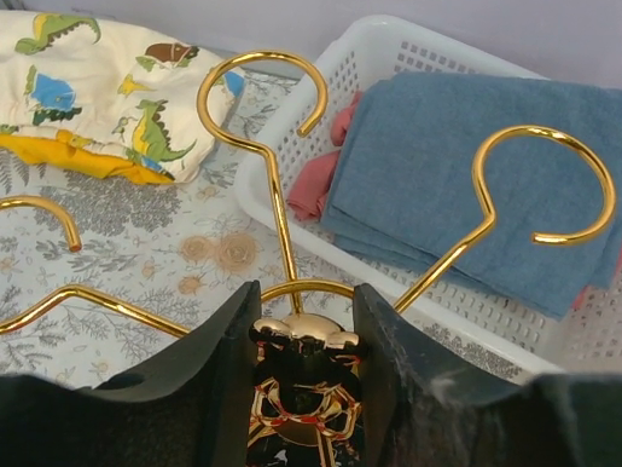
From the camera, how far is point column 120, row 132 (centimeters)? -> Approximately 47.3 cm.
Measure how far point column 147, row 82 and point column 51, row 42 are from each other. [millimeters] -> ~121 mm
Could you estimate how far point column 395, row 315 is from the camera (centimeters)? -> That's 11.3 cm.
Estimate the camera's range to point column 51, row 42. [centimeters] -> Looks like 53.0 cm.
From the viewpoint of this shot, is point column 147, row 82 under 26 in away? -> Yep
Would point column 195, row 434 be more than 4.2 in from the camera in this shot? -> Nope
